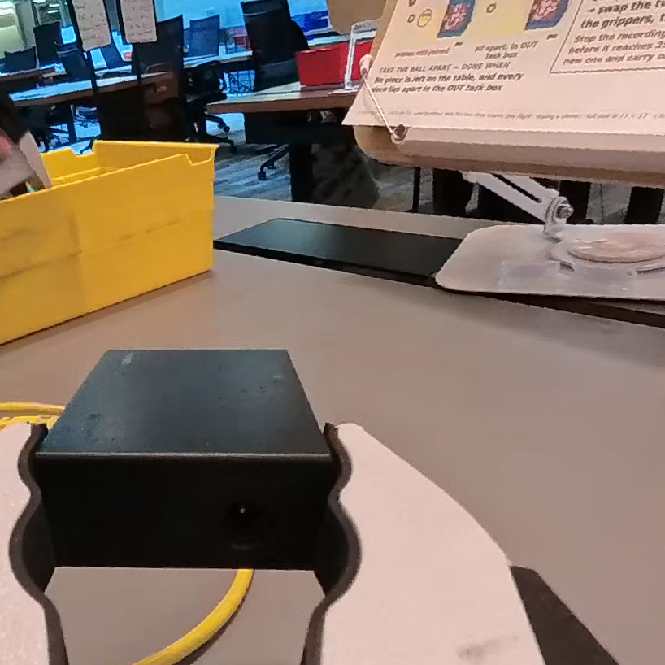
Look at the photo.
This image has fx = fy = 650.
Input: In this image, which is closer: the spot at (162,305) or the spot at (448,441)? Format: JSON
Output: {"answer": "spot at (448,441)"}
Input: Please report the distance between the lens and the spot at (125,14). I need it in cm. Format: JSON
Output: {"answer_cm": 305.7}
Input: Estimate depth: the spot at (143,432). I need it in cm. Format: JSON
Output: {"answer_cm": 11.6}
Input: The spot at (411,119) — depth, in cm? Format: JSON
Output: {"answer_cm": 50.6}
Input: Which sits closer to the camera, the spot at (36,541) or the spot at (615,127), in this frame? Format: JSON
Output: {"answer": "spot at (36,541)"}
